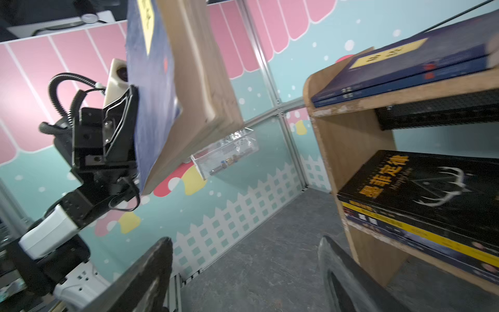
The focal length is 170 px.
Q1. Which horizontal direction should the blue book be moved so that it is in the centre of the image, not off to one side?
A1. left

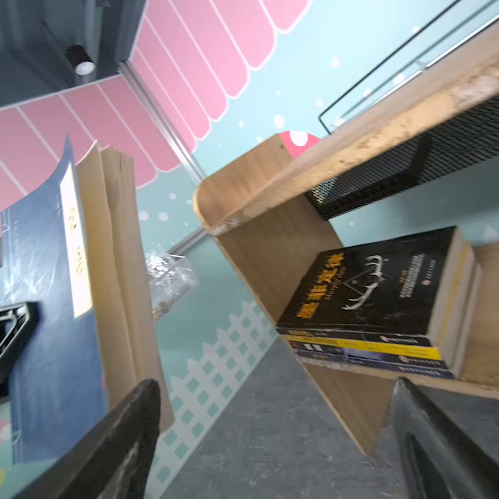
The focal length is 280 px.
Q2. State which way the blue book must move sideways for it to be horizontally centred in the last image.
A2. right

